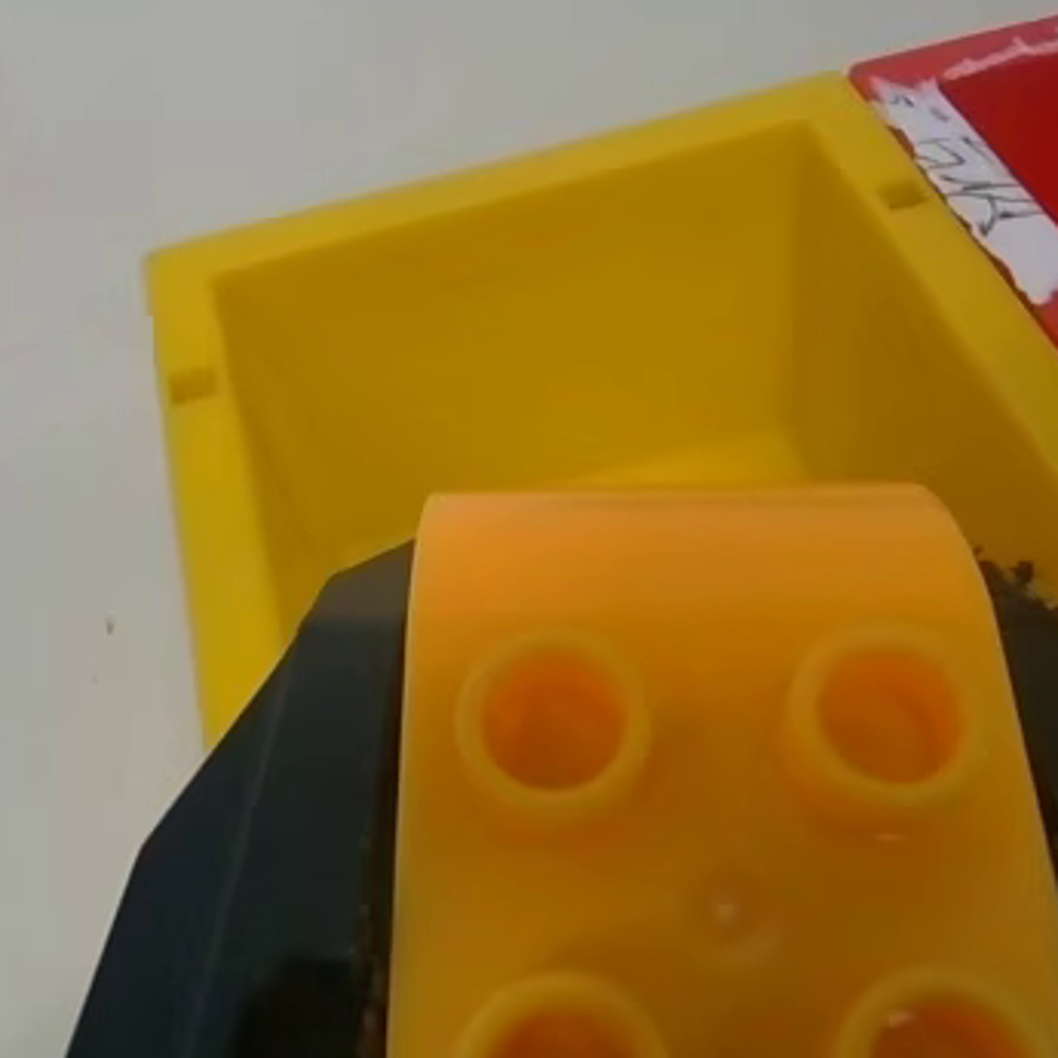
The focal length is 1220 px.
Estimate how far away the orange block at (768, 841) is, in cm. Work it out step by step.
Physical size: about 3.4 cm
Opposite edges: (397, 841), (1044, 841)
Size in the image = 1044 - 397 = 647 px
Distance = focal length * physical size / size in the image = 1220 * 3.4 / 647 = 6.4 cm
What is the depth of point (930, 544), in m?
0.07
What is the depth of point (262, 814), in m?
0.06
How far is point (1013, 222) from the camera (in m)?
0.17
